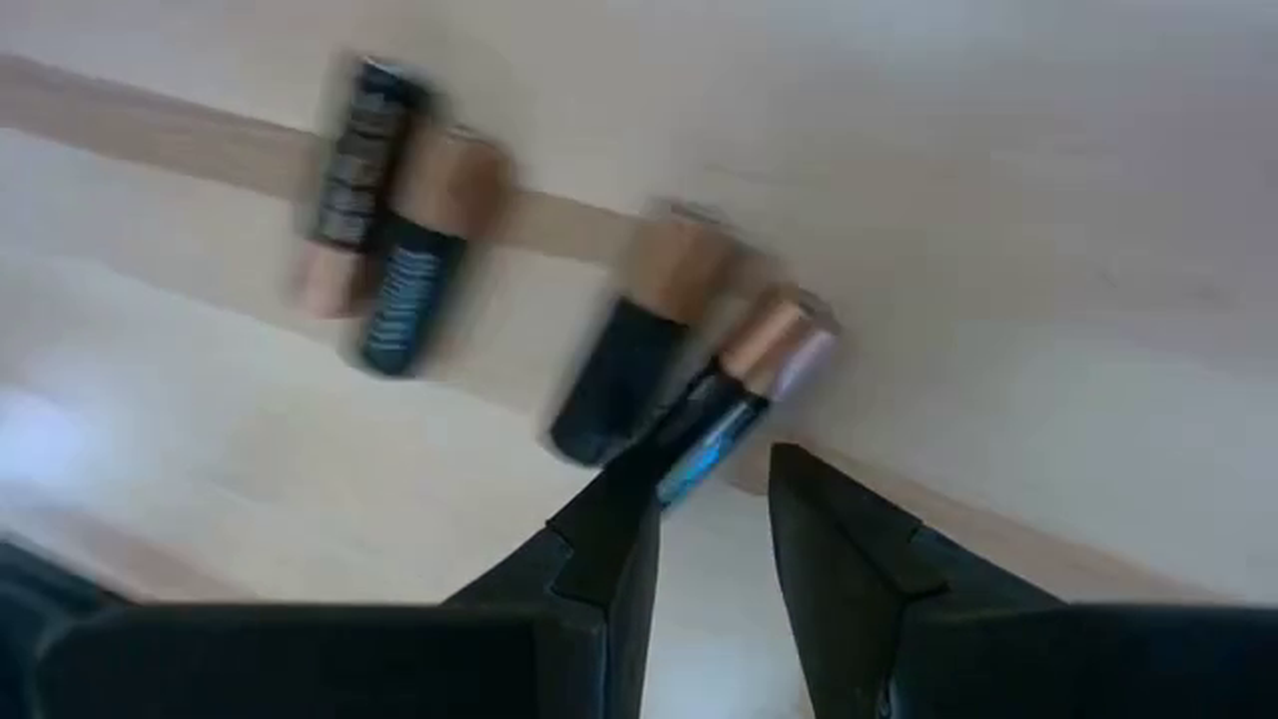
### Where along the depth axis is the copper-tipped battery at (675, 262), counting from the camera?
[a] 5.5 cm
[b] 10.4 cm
b

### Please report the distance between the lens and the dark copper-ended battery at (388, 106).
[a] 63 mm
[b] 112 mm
b

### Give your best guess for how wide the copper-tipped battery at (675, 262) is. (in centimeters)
1.3 cm

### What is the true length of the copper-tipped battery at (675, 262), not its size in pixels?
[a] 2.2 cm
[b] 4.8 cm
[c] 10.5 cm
b

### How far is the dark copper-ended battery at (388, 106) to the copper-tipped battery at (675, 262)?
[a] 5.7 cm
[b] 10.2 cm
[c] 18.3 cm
a

